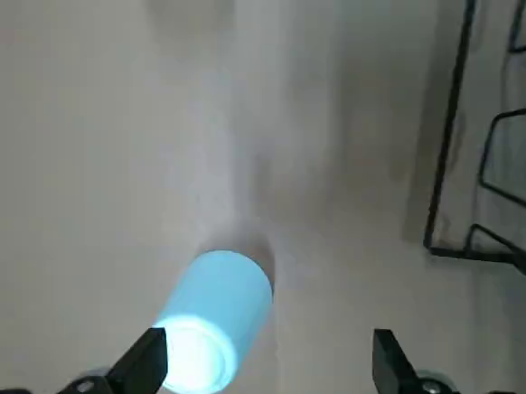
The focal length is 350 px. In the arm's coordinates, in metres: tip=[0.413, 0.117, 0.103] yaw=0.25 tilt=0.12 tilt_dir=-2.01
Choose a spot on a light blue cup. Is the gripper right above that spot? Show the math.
Light blue cup: pixel (217, 316)
Where the gripper would land: (292, 259)
Offset right in the picture ≈ -0.038 m
Offset up in the picture ≈ -0.012 m
Picture right, in the arm's axes = (cos(yaw), sin(yaw)) = (cos(0.25), sin(0.25)) = (0.969, 0.247)
Picture up, in the arm's axes = (-sin(yaw), cos(yaw)) = (-0.247, 0.969)
Move = offset right * picture right + offset up * picture up = -0.038 * (0.969, 0.247) + (-0.012) * (-0.247, 0.969) = (-0.034, -0.021) m
New position = tip + move = (0.413, 0.117) + (-0.034, -0.021) = (0.379, 0.096) m
Length of the move = sqrt((-0.034)^2 + (-0.021)^2) = 0.040 m
Lined up (within 0.02 m)? 0.040 >= 0.02, so no
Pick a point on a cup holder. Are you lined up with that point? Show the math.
Cup holder: pixel (506, 253)
Where the gripper would land: (292, 259)
Offset right in the picture ≈ 0.149 m
Offset up in the picture ≈ 0.007 m
Picture right, in the arm's axes = (cos(yaw), sin(yaw)) = (cos(0.25), sin(0.25)) = (0.969, 0.247)
Picture up, in the arm's axes = (-sin(yaw), cos(yaw)) = (-0.247, 0.969)
Move = offset right * picture right + offset up * picture up = 0.149 * (0.969, 0.247) + 0.007 * (-0.247, 0.969) = (0.143, 0.044) m
New position = tip + move = (0.413, 0.117) + (0.143, 0.044) = (0.556, 0.161) m
Length of the move = sqrt(0.143^2 + 0.044^2) = 0.150 m
Lined up (within 0.02 m)? 0.150 >= 0.02, so no
